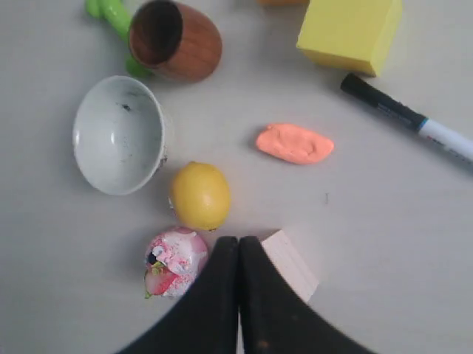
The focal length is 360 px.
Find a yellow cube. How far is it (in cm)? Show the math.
Pixel: (347, 35)
Endpoints: (304, 20), (391, 39)
Size in pixels = √((391 − 304)² + (39 − 20)²) = 89 px
Actual size ≈ 7.5 cm
Distance = focal length × actual size / size in pixels = 360 × 7.5 / 89 = 30.3 cm
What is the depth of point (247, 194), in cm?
37.7
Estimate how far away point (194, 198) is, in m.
0.341
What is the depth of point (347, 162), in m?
0.332
